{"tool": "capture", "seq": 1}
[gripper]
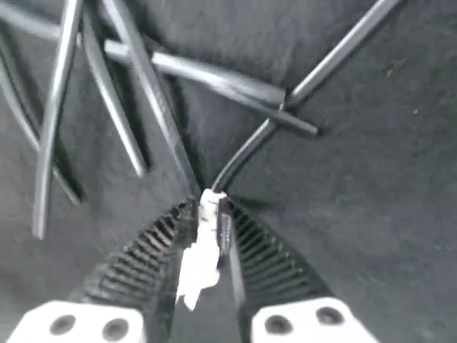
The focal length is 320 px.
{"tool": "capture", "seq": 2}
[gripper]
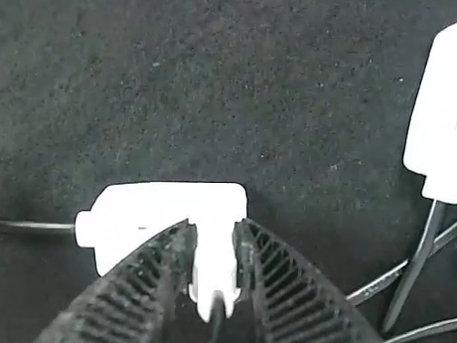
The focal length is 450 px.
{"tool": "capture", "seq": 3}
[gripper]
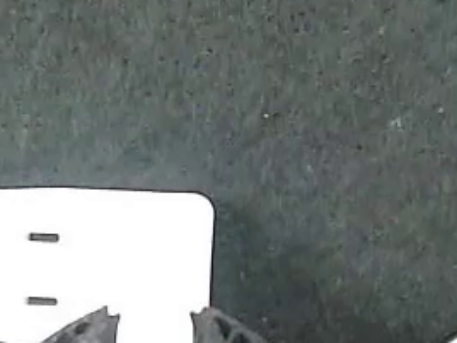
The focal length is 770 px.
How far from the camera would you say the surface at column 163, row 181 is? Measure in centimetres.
15.5

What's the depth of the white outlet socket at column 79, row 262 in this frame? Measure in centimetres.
13.1

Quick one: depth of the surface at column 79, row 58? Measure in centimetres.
15.6

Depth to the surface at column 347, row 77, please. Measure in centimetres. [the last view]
15.4

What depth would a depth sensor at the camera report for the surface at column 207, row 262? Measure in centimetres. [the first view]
13.0

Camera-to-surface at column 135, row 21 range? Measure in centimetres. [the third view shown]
15.6

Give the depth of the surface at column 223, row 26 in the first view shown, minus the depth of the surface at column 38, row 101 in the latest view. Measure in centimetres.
-5.8

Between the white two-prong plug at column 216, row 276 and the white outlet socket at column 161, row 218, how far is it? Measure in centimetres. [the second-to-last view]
2.8

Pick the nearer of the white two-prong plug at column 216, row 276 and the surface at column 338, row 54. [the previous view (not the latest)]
white two-prong plug at column 216, row 276

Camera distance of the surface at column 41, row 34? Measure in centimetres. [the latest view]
15.6

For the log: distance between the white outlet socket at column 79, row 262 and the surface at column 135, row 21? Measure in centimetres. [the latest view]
5.2

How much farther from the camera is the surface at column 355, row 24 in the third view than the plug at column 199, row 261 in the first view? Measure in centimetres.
2.3

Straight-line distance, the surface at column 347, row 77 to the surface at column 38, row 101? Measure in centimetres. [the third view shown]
6.1

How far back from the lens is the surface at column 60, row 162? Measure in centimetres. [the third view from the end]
12.9

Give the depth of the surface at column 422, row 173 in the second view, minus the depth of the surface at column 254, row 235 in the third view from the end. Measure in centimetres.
4.1

